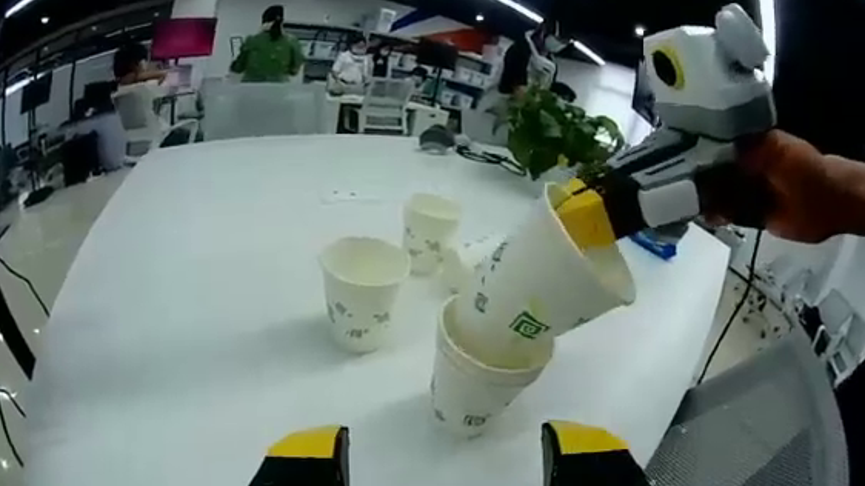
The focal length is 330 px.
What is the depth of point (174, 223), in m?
0.378
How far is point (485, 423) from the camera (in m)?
0.218
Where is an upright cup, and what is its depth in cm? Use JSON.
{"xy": [473, 377], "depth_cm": 17.9}
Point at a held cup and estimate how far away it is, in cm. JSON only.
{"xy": [534, 289], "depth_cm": 14.7}
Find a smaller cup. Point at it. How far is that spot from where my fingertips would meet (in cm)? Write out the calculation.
Where the fingertips would meet: at (435, 402), depth ≈ 12.4 cm
Smaller cup: at (433, 228), depth ≈ 36.9 cm
Ahead = object depth − fingertip depth = 36.9 − 12.4 = 24.5 cm
Right of the fingertips ≈ -0.8 cm
Down from the fingertips ≈ -10.6 cm
Straight-line distance = √(ahead² + right² + down²) = √(24.5² + (-0.8)² + (-10.6)²) = 26.7 cm
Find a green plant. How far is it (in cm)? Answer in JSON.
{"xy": [554, 136], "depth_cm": 74.7}
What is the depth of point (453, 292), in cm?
39.0
